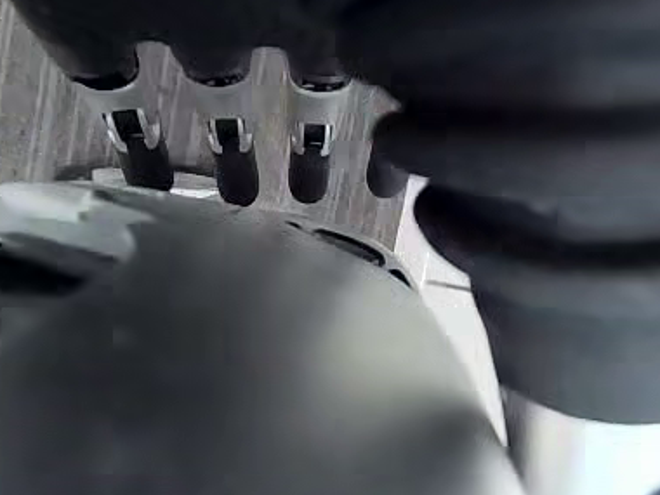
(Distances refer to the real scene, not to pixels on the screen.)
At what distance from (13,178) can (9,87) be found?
8.0cm

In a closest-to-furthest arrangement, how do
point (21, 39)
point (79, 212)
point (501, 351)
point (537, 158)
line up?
point (537, 158), point (501, 351), point (79, 212), point (21, 39)

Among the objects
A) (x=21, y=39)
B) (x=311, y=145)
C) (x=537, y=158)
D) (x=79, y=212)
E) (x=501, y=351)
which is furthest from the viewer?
(x=21, y=39)

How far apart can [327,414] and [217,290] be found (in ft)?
0.097

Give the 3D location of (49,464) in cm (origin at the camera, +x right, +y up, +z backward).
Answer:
(-3.5, -2.7, -6.8)

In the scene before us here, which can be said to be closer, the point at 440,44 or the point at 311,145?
the point at 440,44

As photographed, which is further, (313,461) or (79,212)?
(79,212)

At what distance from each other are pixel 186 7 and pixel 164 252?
1.71 inches

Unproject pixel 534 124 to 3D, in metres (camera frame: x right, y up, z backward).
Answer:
(0.023, 0.014, -0.059)

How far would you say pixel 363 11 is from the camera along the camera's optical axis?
0.065 meters

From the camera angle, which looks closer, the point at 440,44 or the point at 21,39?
the point at 440,44

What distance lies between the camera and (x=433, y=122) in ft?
0.226

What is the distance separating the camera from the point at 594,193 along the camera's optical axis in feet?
0.193

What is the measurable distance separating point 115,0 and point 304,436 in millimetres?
75

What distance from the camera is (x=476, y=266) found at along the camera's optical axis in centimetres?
7.5

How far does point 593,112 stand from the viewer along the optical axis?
56 mm

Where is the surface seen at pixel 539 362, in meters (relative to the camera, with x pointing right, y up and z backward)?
(0.031, -0.017, -0.077)

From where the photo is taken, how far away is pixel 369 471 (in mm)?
78

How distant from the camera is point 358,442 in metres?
0.081

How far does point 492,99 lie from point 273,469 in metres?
0.058

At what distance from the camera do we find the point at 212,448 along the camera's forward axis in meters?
0.075

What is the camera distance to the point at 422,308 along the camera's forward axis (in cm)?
12.5

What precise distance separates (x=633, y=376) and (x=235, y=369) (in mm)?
59
